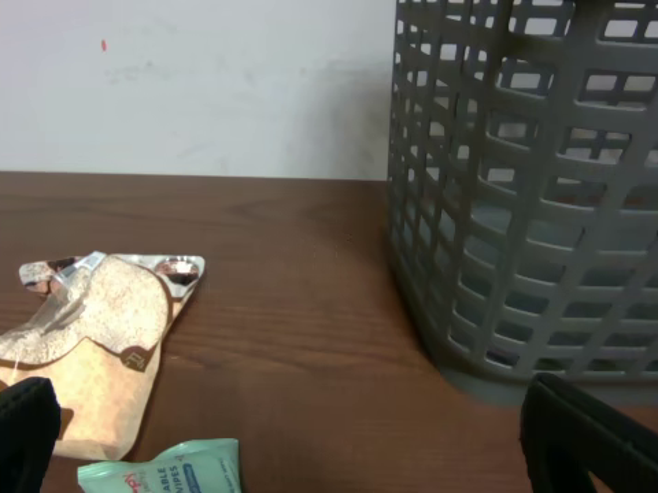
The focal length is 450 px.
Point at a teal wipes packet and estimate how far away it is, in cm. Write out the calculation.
Position in the image: (196, 467)
Edge pixels: (85, 465), (237, 465)
Size in the image = 237 − 85 = 152 px
Real size ≈ 8.0 cm
Depth = focal length × real size ÷ size in the image = 450 × 8.0 ÷ 152 = 23.7 cm
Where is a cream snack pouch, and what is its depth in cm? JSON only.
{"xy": [87, 344], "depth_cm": 31.0}
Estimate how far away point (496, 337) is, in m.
0.257
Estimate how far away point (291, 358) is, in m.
0.334
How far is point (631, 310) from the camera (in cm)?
24.2
